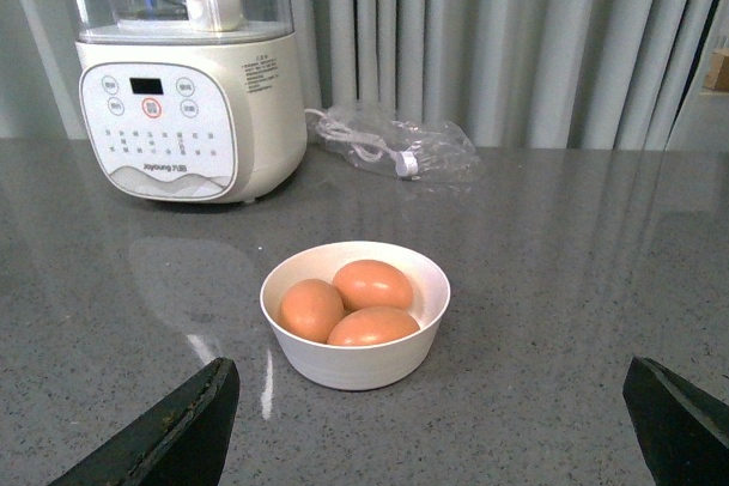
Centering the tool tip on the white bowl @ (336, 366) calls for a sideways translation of 3.4 centimetres left.
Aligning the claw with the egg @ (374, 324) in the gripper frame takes 1.4 centimetres left and 9.7 centimetres down.
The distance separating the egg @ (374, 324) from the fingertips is 17.4 centimetres.
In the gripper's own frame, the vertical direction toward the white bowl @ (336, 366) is down.
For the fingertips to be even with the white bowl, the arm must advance 12.4 centimetres.
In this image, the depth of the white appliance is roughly 43.1 centimetres.
